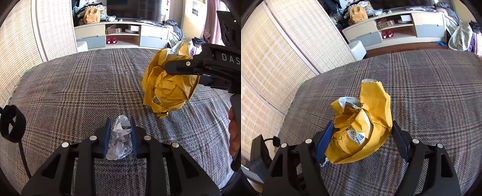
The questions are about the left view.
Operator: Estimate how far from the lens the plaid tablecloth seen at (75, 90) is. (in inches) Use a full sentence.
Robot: The plaid tablecloth seen at (75, 90) is at a depth of 7.3 in.
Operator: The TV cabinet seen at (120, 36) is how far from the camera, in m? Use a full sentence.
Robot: Looking through the camera, the TV cabinet seen at (120, 36) is about 1.258 m away.
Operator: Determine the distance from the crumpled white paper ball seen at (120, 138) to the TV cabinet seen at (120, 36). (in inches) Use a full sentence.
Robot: Measured in 3D, the distance from the crumpled white paper ball seen at (120, 138) to the TV cabinet seen at (120, 36) is 60.8 in.
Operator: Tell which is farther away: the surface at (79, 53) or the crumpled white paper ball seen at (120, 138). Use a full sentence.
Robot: Between the surface at (79, 53) and the crumpled white paper ball seen at (120, 138), the greater distance from the camera belongs to the surface at (79, 53).
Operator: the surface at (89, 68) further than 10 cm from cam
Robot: Yes.
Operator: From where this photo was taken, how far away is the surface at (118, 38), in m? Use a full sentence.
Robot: Along the camera's viewing axis, the surface at (118, 38) is 1.289 m out.
